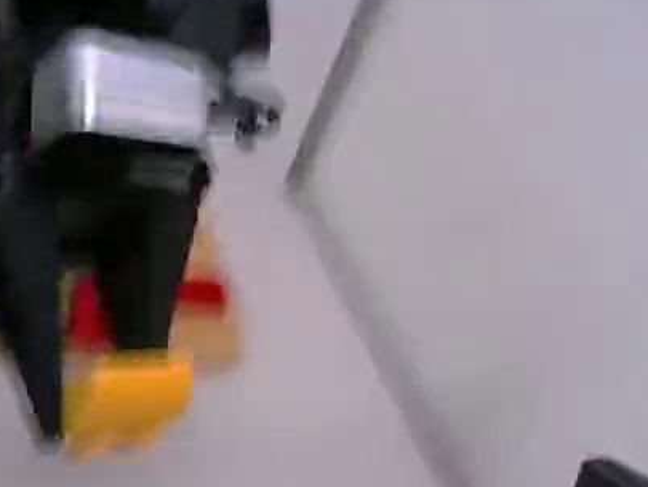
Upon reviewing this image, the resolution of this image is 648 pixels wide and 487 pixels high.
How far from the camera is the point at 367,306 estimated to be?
0.764 m

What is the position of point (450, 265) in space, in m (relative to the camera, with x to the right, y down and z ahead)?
(0.128, 0.023, 0.654)

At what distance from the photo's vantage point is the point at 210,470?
47.7 cm

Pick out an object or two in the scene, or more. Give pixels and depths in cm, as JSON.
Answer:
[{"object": "held block", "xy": [130, 401], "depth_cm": 17.2}]

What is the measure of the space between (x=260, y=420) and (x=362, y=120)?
17.88 inches

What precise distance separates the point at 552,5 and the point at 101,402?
0.572m

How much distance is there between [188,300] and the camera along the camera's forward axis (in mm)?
604

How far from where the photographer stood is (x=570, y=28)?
57.6 centimetres

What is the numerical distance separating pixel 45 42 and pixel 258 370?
0.419 metres

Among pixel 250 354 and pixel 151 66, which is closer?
pixel 151 66

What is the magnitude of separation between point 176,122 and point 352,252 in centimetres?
65.3

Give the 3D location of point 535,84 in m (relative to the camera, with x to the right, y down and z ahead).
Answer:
(0.194, -0.146, 0.601)

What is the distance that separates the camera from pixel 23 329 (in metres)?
0.190

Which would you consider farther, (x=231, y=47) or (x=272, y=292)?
(x=272, y=292)

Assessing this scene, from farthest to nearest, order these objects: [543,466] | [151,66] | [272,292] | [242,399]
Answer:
1. [272,292]
2. [242,399]
3. [543,466]
4. [151,66]

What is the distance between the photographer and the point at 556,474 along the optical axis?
500mm

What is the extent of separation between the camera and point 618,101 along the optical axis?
520 mm

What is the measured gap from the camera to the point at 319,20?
823 millimetres
